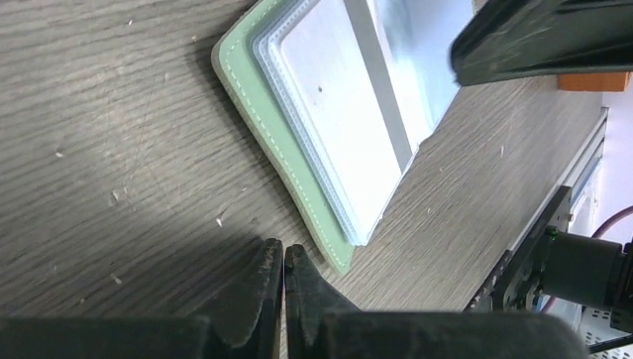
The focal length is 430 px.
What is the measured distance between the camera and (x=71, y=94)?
93mm

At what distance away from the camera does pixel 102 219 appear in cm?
10.2

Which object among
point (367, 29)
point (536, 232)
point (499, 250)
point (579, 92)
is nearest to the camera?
point (367, 29)

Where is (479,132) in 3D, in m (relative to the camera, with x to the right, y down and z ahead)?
(0.104, -0.030, 0.281)

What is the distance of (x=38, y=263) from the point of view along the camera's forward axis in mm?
92

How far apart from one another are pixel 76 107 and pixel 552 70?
15.2 centimetres

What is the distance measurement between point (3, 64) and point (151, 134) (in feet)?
0.12

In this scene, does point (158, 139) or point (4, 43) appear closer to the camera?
point (4, 43)

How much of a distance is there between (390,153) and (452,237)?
11.9 centimetres

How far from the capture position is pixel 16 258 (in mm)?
89

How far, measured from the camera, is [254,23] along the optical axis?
0.12 meters

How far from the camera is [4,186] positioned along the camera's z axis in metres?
0.09

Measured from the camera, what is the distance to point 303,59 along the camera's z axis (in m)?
0.13

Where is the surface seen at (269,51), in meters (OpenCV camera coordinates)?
(-0.013, -0.036, 0.122)

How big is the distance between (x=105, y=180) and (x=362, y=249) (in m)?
0.12

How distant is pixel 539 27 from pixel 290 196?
100 millimetres

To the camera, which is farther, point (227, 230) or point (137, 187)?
point (227, 230)

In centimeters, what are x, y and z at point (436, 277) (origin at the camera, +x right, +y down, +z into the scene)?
(7.4, 6.0, 26.7)

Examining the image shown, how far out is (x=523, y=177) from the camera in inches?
14.66

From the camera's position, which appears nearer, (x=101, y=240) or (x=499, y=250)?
(x=101, y=240)

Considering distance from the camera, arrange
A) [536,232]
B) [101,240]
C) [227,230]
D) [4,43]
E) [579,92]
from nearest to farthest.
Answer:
[4,43] → [101,240] → [227,230] → [536,232] → [579,92]

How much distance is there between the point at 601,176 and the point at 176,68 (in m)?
0.72

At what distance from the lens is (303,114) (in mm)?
135
